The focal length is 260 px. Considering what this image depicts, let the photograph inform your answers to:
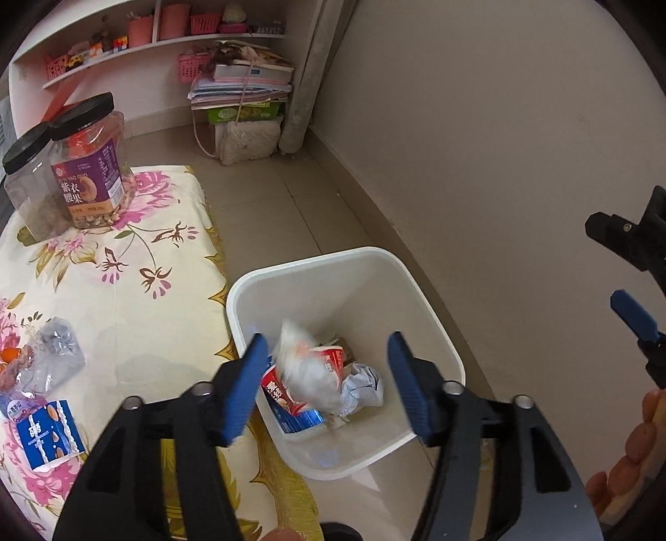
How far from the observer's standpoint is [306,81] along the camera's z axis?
2.026 feet

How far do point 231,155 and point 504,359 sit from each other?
94.5 cm

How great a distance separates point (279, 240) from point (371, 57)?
1.947 feet

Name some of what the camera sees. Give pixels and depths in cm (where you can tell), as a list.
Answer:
- blurred white wrapper (304, 366)
- crushed clear bottle (50, 362)
- floral tabletop (137, 316): 20.5 cm
- glossy red noodle packet (329, 362)

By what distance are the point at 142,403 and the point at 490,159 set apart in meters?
0.540

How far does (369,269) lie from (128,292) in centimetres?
30.3

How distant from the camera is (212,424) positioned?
6.1 centimetres

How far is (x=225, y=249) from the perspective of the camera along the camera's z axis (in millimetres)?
595

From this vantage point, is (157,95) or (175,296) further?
(157,95)

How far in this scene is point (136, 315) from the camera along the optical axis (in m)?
0.206

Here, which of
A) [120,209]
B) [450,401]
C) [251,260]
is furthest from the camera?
[251,260]

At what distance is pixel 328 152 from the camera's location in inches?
31.93

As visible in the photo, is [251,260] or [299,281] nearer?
[299,281]

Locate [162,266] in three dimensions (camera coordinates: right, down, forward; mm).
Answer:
(-184, -9, 244)

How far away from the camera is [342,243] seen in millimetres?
697

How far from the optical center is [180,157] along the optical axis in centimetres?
75.7

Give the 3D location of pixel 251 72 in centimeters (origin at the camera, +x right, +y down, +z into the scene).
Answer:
(-23.0, -61.3, 56.7)

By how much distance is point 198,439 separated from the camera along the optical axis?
52 millimetres
